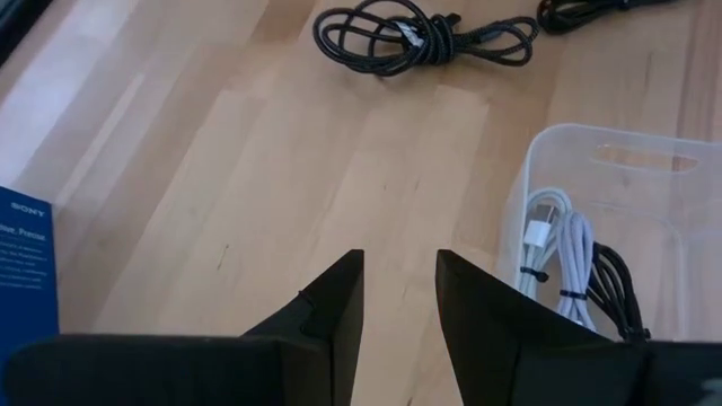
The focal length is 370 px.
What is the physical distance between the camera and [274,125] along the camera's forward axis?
320mm

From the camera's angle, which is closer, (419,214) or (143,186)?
(419,214)

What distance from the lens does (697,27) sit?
1.037 feet

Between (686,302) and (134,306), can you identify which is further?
(134,306)

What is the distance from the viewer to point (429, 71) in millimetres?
324

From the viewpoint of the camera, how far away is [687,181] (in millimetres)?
273

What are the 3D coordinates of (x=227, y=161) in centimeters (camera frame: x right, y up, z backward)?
(-11.7, 3.9, -31.2)

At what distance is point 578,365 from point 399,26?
0.311 metres

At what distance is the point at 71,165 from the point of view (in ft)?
1.070

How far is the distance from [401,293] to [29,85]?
0.418 metres

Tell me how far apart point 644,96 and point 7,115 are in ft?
1.907

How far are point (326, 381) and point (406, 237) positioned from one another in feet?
0.724

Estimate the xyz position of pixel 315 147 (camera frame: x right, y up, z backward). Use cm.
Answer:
(-4.1, 5.0, -30.9)

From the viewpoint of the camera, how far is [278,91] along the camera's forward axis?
0.332m

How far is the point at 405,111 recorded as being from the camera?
313 mm

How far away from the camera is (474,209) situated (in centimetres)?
27.8

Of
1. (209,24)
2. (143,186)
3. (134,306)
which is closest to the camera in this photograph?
(134,306)

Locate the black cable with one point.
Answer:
(417, 33)
